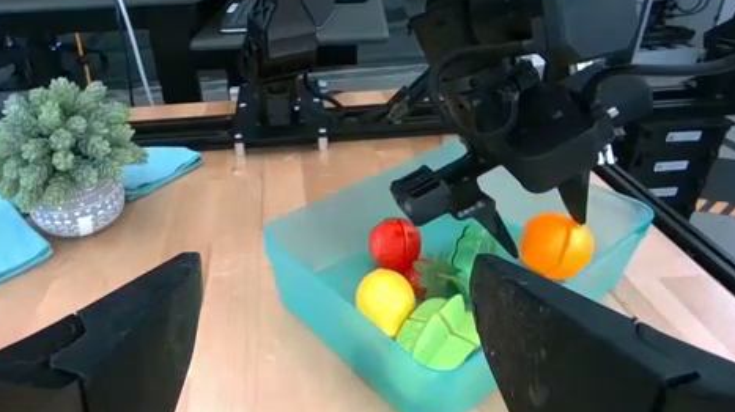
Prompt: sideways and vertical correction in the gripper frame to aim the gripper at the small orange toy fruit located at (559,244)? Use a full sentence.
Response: The in-plane displacement from the gripper axis to the small orange toy fruit located at (559,244) amounts to 8 inches to the right and 5 inches down.

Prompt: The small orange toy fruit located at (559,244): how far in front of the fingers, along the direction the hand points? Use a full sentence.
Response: The approach-axis offset between the TCP and the small orange toy fruit located at (559,244) is 10 inches.

